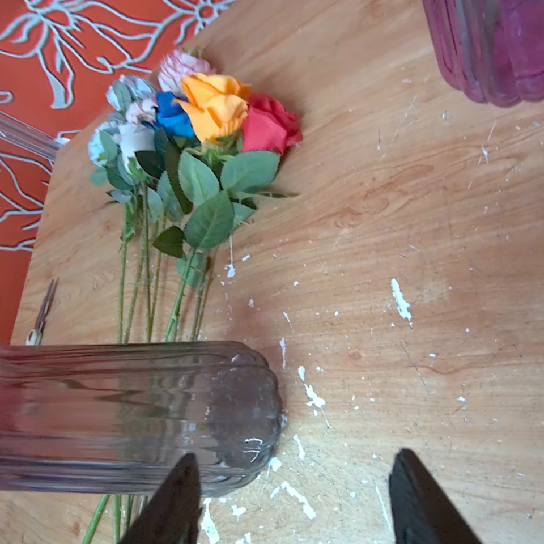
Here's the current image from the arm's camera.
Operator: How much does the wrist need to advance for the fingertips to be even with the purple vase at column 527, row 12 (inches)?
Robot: 6.2
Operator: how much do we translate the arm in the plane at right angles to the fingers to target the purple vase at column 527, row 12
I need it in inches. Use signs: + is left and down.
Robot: -4.6, -4.0
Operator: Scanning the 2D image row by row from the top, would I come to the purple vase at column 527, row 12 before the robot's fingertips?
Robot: yes
